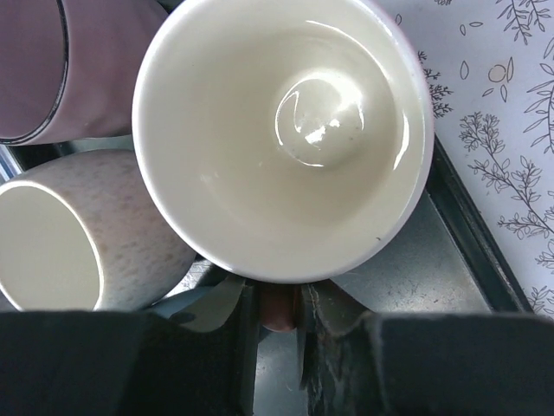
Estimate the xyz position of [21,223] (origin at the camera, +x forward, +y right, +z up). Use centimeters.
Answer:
(17.6, -13.6, -0.6)

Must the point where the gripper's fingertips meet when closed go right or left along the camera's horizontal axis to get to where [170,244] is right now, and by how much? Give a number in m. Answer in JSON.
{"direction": "left", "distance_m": 0.057}

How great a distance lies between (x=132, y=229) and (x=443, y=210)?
0.16 m

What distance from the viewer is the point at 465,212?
0.506 feet

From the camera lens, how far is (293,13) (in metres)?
0.10

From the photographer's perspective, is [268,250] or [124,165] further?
[124,165]

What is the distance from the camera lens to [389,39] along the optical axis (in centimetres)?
8.5

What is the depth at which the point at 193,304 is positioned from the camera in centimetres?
8.5

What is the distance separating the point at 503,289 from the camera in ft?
0.51

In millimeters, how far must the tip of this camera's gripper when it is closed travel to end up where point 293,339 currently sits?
102

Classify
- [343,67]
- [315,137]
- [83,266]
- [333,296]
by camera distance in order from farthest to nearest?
[83,266], [315,137], [343,67], [333,296]

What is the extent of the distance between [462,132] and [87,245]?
21.9 centimetres

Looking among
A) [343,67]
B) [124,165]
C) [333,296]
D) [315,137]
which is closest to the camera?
[333,296]

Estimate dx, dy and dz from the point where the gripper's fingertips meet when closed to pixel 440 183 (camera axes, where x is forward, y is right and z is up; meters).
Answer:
(0.019, 0.081, 0.033)

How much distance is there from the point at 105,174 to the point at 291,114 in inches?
3.78

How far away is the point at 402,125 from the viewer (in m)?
0.10

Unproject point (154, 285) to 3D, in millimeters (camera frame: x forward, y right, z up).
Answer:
(176, -66, -38)

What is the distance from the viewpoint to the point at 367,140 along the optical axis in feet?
0.39

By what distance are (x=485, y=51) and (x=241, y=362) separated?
17.1cm

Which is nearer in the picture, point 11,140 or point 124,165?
point 11,140

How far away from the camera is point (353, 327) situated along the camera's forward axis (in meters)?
0.04

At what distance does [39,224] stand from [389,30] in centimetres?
19.5

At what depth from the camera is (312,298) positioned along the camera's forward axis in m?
0.09

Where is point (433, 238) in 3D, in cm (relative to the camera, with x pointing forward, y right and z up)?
(18.1, 8.2, -1.4)

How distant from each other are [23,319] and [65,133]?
149 millimetres

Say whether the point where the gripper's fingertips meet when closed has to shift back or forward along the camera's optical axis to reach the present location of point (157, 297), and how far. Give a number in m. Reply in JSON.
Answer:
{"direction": "forward", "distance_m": 0.042}

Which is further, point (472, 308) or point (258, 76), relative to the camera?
point (472, 308)
